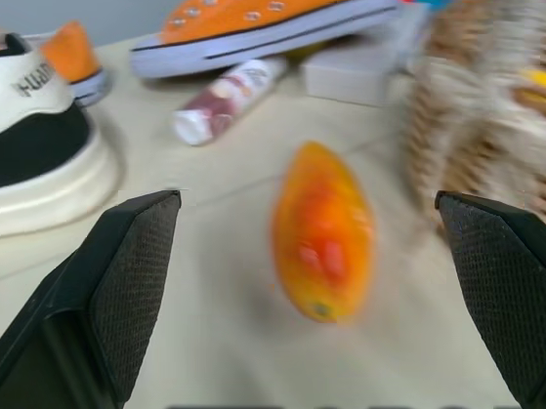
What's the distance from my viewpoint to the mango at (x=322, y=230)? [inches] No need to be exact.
7in
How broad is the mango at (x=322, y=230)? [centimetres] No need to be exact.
5cm
